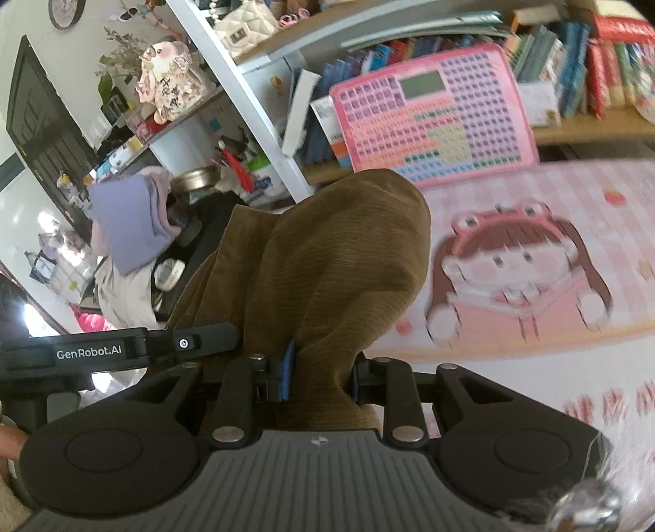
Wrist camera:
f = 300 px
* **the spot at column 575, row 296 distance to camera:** 22.1 centimeters
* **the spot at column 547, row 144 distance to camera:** 36.6 centimeters
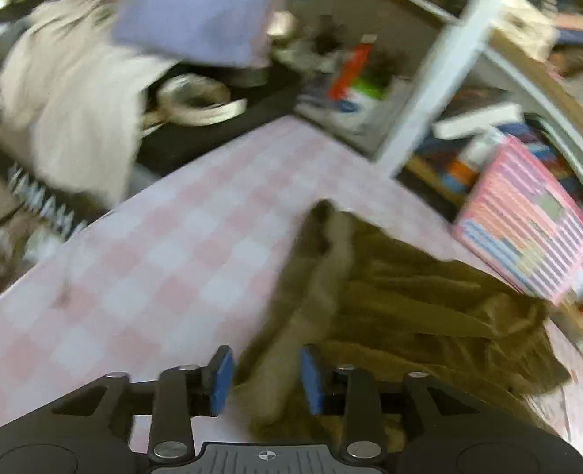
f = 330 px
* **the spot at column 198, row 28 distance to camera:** 32.9 centimeters
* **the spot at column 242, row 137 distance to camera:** 42.5 centimeters
